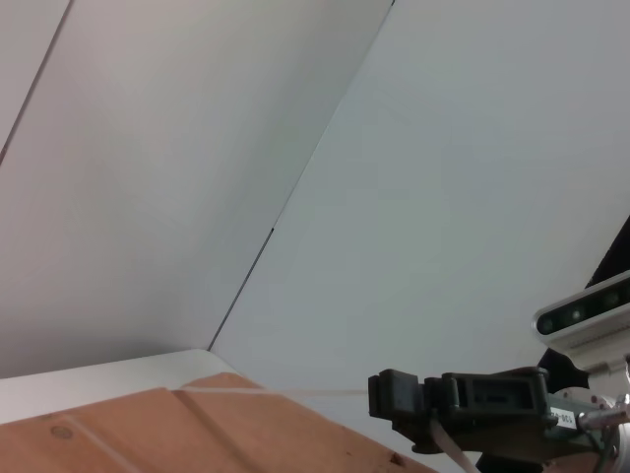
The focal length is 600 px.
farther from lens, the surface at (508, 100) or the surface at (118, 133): the surface at (508, 100)
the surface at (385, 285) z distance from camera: 79 cm
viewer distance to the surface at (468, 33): 76 cm
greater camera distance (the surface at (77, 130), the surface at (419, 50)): the surface at (419, 50)
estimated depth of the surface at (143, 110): 64 cm
